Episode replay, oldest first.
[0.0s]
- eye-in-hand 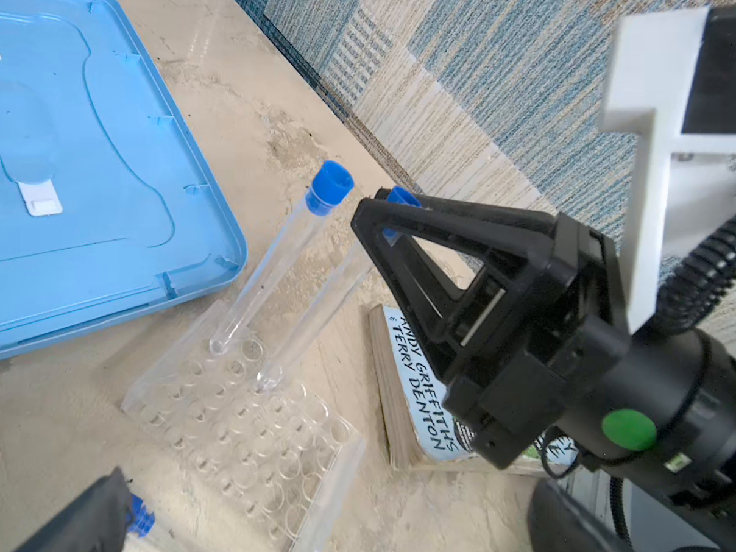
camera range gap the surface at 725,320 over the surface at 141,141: 0.15 metres.
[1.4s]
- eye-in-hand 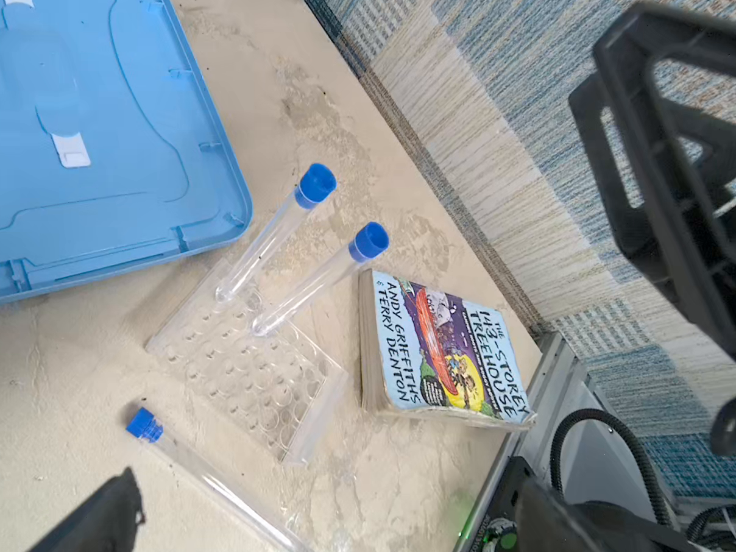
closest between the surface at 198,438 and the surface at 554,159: The surface at 198,438.
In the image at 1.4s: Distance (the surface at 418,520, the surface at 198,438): 0.20 metres.
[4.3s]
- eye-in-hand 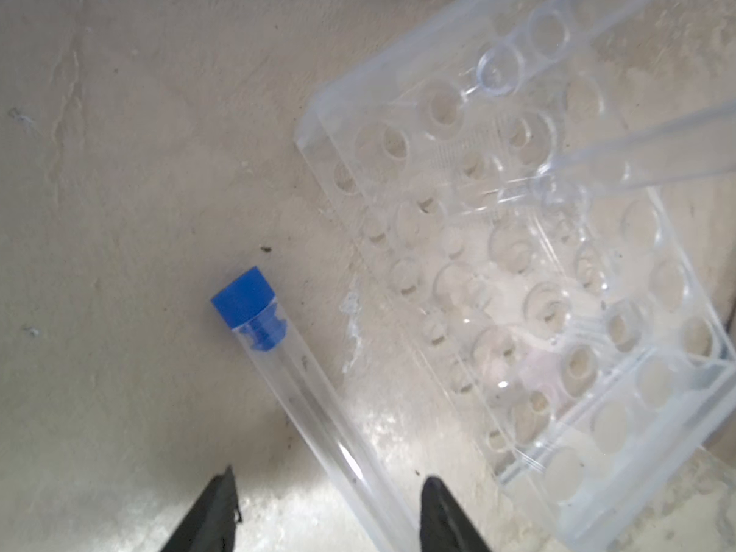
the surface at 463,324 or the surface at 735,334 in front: The surface at 463,324.
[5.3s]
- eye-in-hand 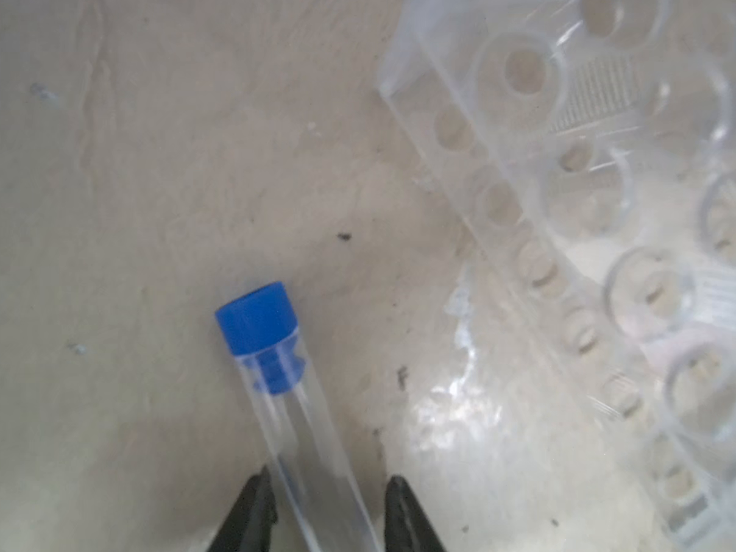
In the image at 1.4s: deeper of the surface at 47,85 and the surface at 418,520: The surface at 418,520.
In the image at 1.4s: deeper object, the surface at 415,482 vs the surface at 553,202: The surface at 553,202.
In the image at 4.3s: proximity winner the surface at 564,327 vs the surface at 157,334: The surface at 157,334.
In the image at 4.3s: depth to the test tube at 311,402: 0.13 metres.
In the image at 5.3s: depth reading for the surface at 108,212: 0.09 metres.
